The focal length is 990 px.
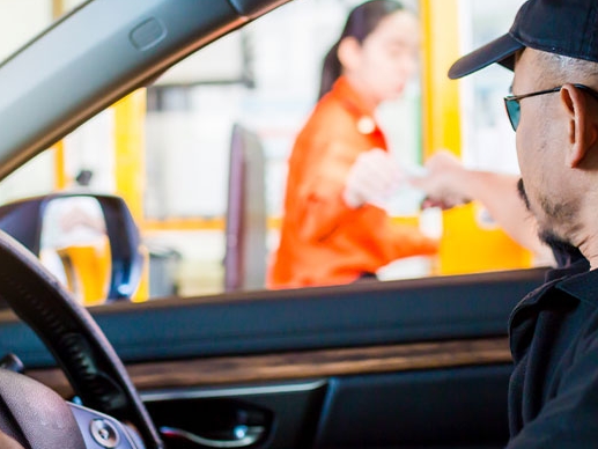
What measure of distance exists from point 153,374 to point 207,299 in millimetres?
196

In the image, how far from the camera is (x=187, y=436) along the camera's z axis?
6.73 feet

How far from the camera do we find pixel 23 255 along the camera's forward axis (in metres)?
1.27

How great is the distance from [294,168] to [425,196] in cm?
70

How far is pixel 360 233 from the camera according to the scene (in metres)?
3.60

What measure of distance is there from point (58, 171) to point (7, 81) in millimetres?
2905

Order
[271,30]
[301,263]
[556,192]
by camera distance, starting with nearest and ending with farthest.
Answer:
1. [556,192]
2. [301,263]
3. [271,30]

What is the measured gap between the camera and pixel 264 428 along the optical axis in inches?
80.2

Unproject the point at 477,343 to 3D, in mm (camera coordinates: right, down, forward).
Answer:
(364, 242, 2011)

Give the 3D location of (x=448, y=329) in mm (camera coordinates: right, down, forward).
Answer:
(308, 216, 2036)

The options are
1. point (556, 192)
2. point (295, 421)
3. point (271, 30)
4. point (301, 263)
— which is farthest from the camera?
point (271, 30)

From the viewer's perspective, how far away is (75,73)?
1.61 metres

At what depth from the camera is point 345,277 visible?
3470mm

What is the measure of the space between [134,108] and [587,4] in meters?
3.63

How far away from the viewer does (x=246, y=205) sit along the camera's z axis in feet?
12.9

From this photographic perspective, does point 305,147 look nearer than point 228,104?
Yes

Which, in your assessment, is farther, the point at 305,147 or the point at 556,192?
the point at 305,147

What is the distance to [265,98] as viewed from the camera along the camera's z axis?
15.0 feet

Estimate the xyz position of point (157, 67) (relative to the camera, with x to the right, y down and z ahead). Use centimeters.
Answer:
(-24, -26, 166)

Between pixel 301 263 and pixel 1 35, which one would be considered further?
pixel 1 35

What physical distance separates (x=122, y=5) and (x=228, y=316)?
0.74 meters

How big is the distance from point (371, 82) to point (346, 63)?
0.50 ft

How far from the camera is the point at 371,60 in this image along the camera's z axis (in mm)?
4020
